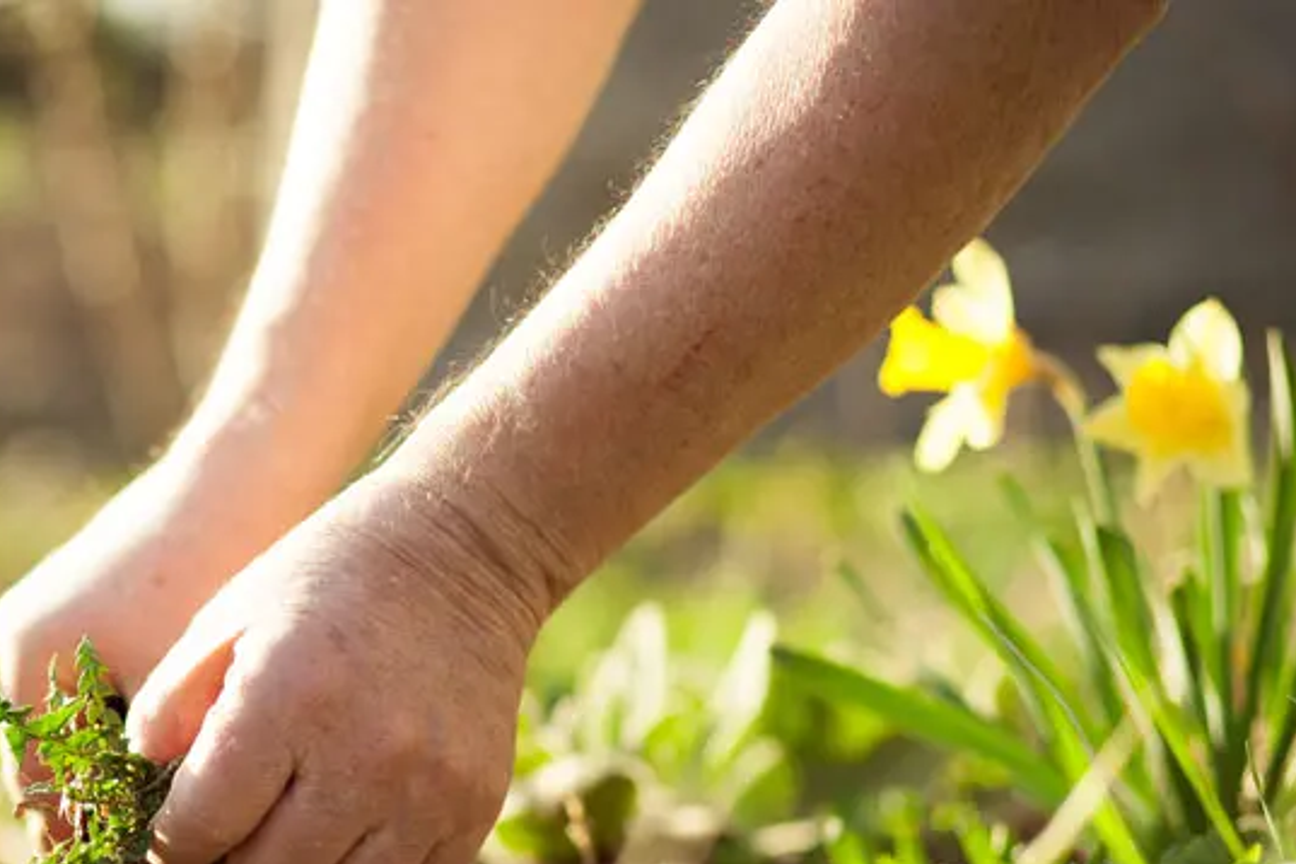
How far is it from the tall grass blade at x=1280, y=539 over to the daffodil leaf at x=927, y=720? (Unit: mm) About 125 mm
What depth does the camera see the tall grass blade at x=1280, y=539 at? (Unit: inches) About 38.3 in
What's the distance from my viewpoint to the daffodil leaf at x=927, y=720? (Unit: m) About 1.007 m
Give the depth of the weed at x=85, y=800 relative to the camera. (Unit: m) About 0.897 m
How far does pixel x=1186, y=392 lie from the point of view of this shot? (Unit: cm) About 96.2 cm
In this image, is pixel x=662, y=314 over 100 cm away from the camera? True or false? False
